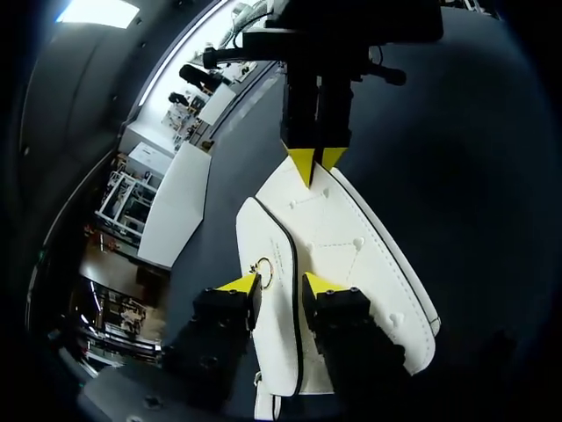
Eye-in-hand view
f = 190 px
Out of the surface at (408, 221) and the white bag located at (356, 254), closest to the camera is the white bag located at (356, 254).
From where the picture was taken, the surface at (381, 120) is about 191 mm away.
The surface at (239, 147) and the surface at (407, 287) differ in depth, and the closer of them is the surface at (407, 287).
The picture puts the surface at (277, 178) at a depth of 197 mm.
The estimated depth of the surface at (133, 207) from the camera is 3103 mm.
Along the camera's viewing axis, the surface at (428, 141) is 137 mm out.
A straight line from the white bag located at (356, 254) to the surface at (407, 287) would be 38 mm long.
